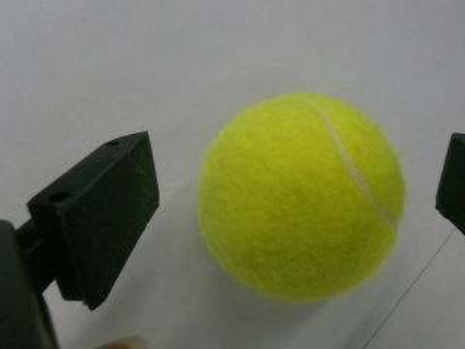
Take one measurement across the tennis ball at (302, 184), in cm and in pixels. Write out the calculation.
Actual size ≈ 5.6 cm
Edges: (278, 296), (323, 96)
Apparent size = sqrt((323 - 278)^2 + (296 - 96)^2) = 205 px
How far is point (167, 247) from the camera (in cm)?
12.3
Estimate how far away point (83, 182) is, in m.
0.066
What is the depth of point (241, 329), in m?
0.121
